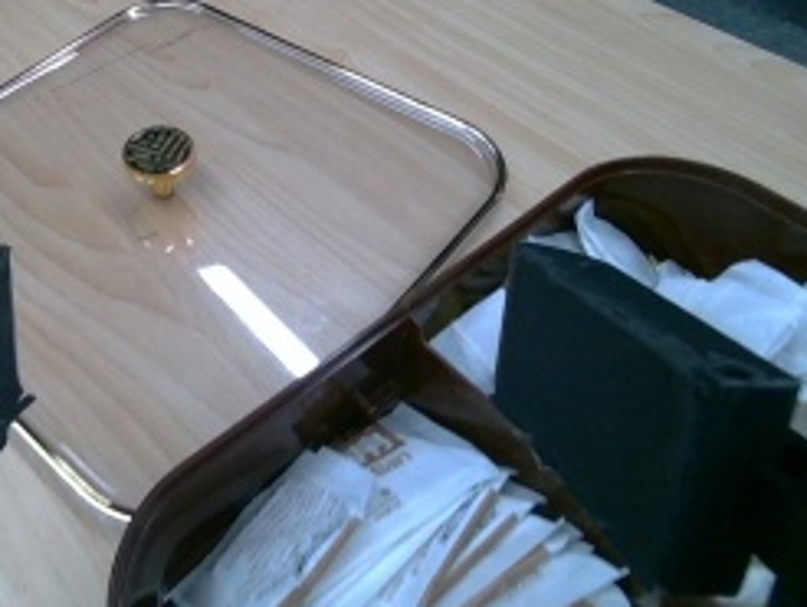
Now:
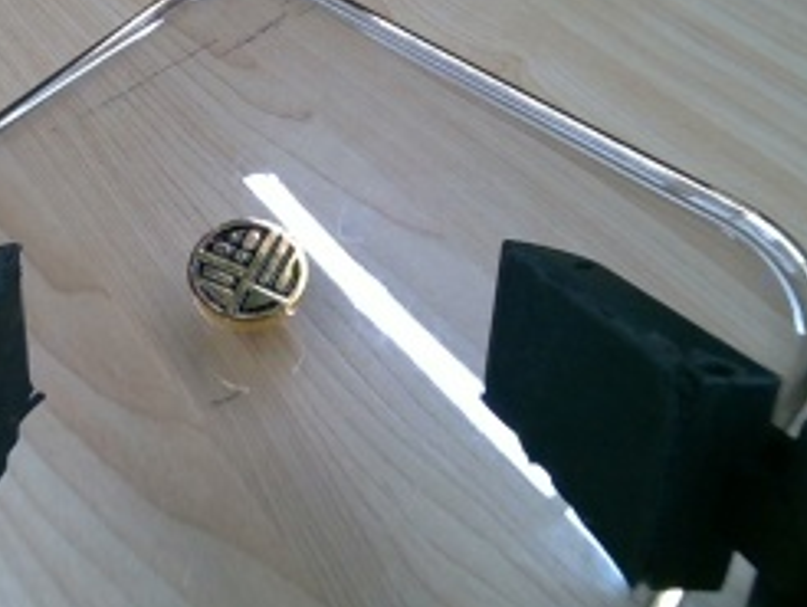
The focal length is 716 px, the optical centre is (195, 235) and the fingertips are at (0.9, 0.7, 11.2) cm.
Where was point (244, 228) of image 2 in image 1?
[157, 131]
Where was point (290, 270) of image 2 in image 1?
[183, 151]
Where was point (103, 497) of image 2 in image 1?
[69, 290]
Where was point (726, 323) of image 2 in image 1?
[451, 185]
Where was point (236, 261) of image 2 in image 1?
[151, 148]
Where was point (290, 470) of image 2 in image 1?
[185, 270]
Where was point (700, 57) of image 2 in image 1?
[456, 48]
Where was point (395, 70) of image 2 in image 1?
[263, 59]
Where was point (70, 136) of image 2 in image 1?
[48, 101]
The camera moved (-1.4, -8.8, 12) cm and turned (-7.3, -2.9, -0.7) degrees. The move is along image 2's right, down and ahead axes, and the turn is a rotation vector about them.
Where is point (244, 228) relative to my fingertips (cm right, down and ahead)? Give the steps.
Match in image 1: (157, 131)
Lens distortion: small
Without the rotation = (157, 131) rotated by (7.3, 2.9, 0.7) degrees = (195, 36)
Parallax in y = 36 - 228 = -192 px
Pixels from centre = 36 - 235 = -199 px
Depth = (focal length * move down - pixels from centre * move ahead) / parallax = (716 * (-8.8) - (-199) * 12) / (-192) = (-6300.8 - (-2388)) / (-192) = -3912.8 / (-192) = 20.4 cm
Right of the camera = (x - centre x) * depth / focal length = (244 - 195) * 20.4 / 716 = 1.4 cm
Down from the camera = (y - centre y) * depth / focal length = (228 - 235) * 20.4 / 716 = -0.2 cm
From the fingertips = (right, down, depth) - fingertips = (1.4, -0.2, 20.4) - (0.9, 0.7, 11.2) = (0.5, -0.9, 9.2) cm
Would closing now pinch that exact spot? no
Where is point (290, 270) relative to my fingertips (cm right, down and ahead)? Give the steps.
Match in image 1: (183, 151)
Lens distortion: small
Without the rotation = (183, 151) rotated by (7.3, 2.9, 0.7) degrees = (221, 57)
Parallax in y = 57 - 270 = -213 px
Pixels from centre = 57 - 235 = -178 px
Depth = (focal length * move down - pixels from centre * move ahead) / parallax = (716 * (-8.8) - (-178) * 12) / (-213) = (-6300.8 - (-2136)) / (-213) = -4164.8 / (-213) = 19.6 cm
Right of the camera = (x - centre x) * depth / focal length = (290 - 195) * 19.6 / 716 = 2.6 cm
Down from the camera = (y - centre y) * depth / focal length = (270 - 235) * 19.6 / 716 = 1.0 cm
From the fingertips = (right, down, depth) - fingertips = (2.6, 1.0, 19.6) - (0.9, 0.7, 11.2) = (1.7, 0.3, 8.4) cm
Would closing now pinch that exact spot? no
